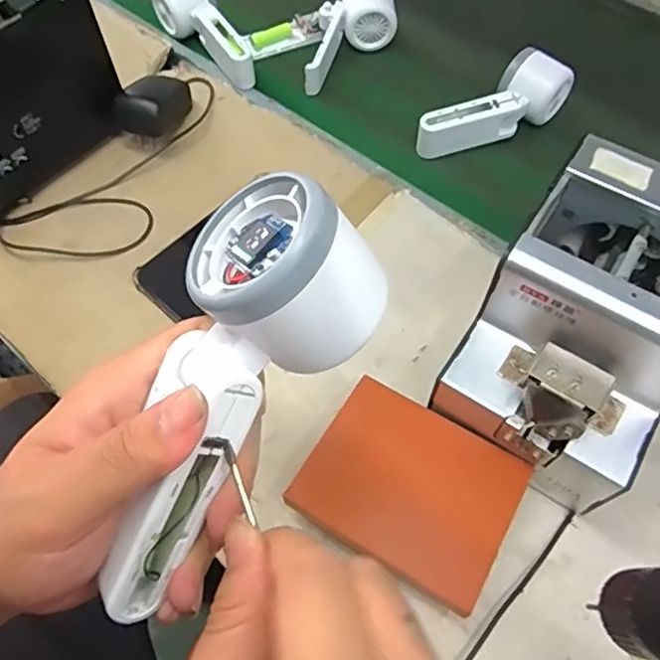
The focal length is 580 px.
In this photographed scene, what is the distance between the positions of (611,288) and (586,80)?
2.060 feet

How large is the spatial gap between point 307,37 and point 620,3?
422 mm

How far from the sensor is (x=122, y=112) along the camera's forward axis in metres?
0.585

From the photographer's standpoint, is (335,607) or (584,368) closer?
(335,607)

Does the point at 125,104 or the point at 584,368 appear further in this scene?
the point at 125,104

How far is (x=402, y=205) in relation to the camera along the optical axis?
552 millimetres

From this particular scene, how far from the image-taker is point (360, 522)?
36.8 cm

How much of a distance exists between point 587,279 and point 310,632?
26.5cm

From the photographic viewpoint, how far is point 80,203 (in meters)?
0.578

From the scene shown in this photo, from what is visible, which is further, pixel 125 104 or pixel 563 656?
pixel 125 104

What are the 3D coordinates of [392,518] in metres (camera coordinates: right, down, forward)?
(0.039, 0.118, 0.366)

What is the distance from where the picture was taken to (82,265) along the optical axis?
1.776 ft

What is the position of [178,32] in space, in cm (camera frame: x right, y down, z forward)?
(-18.6, -36.6, 71.6)

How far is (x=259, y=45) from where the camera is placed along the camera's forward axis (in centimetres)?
70.1

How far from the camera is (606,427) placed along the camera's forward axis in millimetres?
361

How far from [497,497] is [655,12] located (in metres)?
0.720

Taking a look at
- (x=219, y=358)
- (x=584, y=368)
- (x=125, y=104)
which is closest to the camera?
(x=219, y=358)

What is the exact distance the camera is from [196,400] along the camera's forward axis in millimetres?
187

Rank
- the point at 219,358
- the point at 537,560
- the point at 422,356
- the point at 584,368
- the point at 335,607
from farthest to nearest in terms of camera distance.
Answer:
the point at 422,356 → the point at 537,560 → the point at 584,368 → the point at 219,358 → the point at 335,607

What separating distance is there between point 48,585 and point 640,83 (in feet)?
3.006

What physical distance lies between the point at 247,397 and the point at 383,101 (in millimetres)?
601

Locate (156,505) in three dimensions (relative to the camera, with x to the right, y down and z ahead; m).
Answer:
(-0.060, 0.061, 0.201)

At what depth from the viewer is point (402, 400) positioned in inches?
15.87
